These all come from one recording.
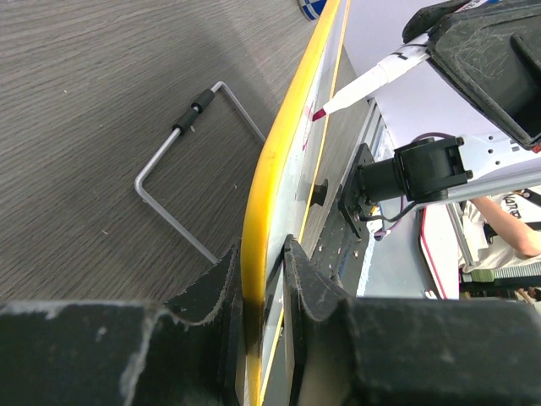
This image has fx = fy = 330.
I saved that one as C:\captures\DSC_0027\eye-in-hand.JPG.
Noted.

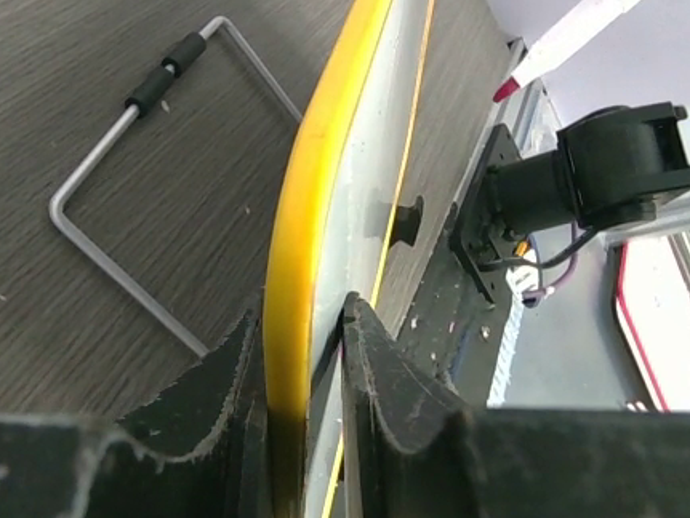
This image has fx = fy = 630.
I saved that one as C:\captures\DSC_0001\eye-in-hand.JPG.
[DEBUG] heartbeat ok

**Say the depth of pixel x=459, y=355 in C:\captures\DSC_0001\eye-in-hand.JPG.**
44.1 centimeters

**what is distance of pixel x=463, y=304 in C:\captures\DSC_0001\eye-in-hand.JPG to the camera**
46.7 centimeters

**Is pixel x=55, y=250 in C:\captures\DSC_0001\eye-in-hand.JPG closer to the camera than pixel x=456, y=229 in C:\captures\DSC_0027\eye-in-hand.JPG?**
Yes

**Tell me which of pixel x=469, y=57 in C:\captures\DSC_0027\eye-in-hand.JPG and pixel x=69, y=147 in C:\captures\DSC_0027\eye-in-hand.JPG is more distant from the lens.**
Pixel x=69, y=147 in C:\captures\DSC_0027\eye-in-hand.JPG

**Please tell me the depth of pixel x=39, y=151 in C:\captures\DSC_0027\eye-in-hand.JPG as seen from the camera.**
17.3 centimeters

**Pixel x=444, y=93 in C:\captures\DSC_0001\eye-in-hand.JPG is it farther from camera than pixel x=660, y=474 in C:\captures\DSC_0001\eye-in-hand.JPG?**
Yes

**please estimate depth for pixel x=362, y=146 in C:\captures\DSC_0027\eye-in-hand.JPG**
59.3 centimeters

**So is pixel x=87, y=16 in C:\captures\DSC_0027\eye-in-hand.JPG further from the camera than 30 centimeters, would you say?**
No

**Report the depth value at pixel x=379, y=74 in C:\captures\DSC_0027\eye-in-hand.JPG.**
14.0 centimeters

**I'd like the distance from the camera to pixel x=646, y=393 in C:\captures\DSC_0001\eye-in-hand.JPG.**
81.3 centimeters

